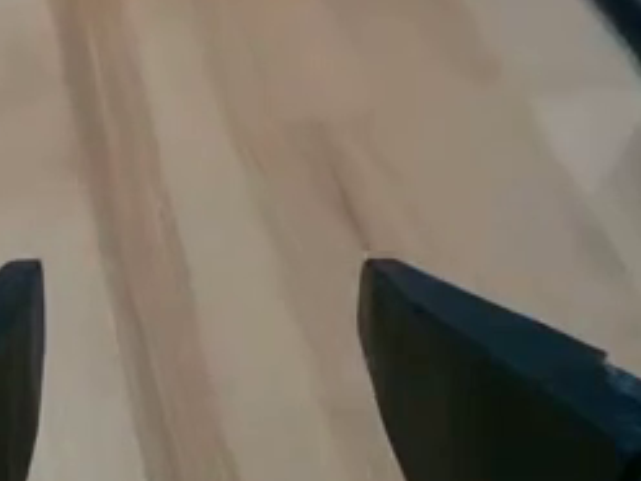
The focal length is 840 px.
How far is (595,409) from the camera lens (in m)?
0.075

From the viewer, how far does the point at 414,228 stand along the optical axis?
25.0cm

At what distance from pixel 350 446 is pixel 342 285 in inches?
1.72

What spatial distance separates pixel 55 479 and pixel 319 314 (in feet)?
0.261

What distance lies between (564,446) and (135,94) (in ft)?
0.692

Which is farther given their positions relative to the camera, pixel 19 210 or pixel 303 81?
pixel 303 81

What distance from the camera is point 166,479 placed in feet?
0.652

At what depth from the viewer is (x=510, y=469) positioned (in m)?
0.081

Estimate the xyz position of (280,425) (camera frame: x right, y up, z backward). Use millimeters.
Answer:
(-11, -45, -211)

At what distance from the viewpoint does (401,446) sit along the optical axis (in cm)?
10.2

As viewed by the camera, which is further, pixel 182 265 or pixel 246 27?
pixel 246 27

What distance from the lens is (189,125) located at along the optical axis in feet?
0.841

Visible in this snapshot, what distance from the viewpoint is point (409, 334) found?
3.84 inches

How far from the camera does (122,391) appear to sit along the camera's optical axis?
20.8 cm

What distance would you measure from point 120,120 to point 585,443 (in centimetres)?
20.7

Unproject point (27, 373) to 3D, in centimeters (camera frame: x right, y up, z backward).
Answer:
(-3.3, -1.5, -9.1)

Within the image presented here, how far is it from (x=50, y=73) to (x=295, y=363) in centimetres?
12.3

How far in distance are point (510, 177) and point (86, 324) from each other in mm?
132

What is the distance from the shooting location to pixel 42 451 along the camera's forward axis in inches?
7.73

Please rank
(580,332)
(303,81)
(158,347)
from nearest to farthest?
(158,347), (580,332), (303,81)

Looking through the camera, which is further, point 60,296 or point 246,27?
point 246,27

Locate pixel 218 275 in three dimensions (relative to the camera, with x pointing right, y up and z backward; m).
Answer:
(-0.028, -0.009, -0.230)

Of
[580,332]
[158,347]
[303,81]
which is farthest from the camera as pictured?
[303,81]
